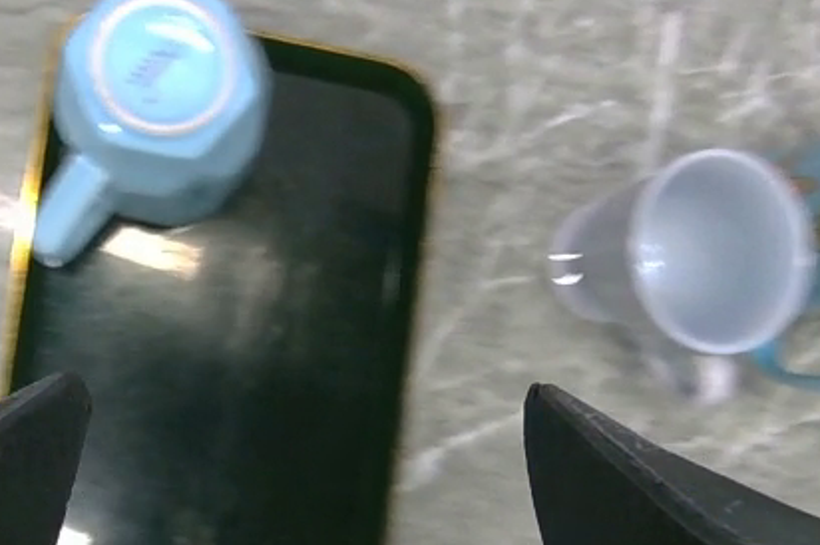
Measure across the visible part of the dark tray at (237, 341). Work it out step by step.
Actual size ≈ 18.6 cm
Edges: (6, 360), (401, 404)
Apparent size = sqrt((401 - 6)^2 + (404 - 360)^2) = 397 px
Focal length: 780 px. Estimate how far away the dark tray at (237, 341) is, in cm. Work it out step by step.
Distance = focal length * actual size / apparent size = 780 * 18.6 / 397 = 36.5 cm
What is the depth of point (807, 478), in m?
0.444
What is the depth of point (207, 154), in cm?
26.2
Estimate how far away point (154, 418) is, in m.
0.361
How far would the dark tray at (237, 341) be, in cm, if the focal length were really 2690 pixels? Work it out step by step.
Distance = focal length * actual size / apparent size = 2690 * 18.6 / 397 = 126.0 cm
